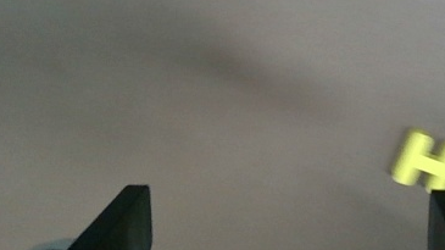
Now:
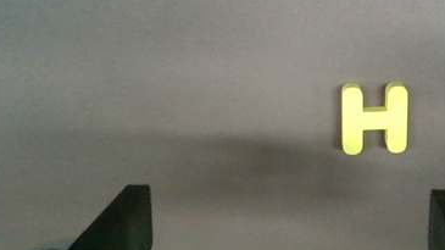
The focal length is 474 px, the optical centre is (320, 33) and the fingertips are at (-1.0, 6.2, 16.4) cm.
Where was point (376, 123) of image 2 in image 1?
[431, 168]
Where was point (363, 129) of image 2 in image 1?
[418, 168]
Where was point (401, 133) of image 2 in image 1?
out of view
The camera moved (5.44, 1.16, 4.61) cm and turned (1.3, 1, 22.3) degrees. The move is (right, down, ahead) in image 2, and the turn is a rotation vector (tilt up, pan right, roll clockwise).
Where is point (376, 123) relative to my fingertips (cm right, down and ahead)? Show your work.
Match in image 1: (431, 168)
Lens distortion: small
Corrected for the turn = (431, 168) rotated by (-1.3, -1, -22.3) degrees = (468, 128)
Disparity in x = 468 - 376 = 92 px
Pixels from centre = 468 - 320 = 148 px
Depth = (focal length * move right - pixels from centre * move ahead) / disparity = (474 * 5.44 - 148 * 4.61) / 92 = (2578.56 - 682.28) / 92 = 1896.28 / 92 = 20.6 cm
Right of the camera = (x - centre x) * depth / focal length = (376 - 320) * 20.6 / 474 = 2.4 cm
Down from the camera = (y - centre y) * depth / focal length = (123 - 33) * 20.6 / 474 = 3.9 cm
Offset = (right, down, depth) - fingertips = (2.4, 3.9, 20.6) - (-1.0, 6.2, 16.4) = (3.4, -2.3, 4.2) cm
Between the fingers? no
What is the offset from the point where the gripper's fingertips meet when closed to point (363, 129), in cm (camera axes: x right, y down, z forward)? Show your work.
Match in image 1: (418, 168)
Lens distortion: small
Corrected for the turn = (418, 168) rotated by (-1.3, -1, -22.3) degrees = (456, 133)
Disparity in x = 456 - 363 = 93 px
Pixels from centre = 456 - 320 = 136 px
Depth = (focal length * move right - pixels from centre * move ahead) / disparity = (474 * 5.44 - 136 * 4.61) / 93 = (2578.56 - 626.96) / 93 = 1951.6 / 93 = 21.0 cm
Right of the camera = (x - centre x) * depth / focal length = (363 - 320) * 21.0 / 474 = 1.9 cm
Down from the camera = (y - centre y) * depth / focal length = (129 - 33) * 21.0 / 474 = 4.3 cm
Offset = (right, down, depth) - fingertips = (1.9, 4.3, 21.0) - (-1.0, 6.2, 16.4) = (2.9, -1.9, 4.6) cm
Between the fingers? no
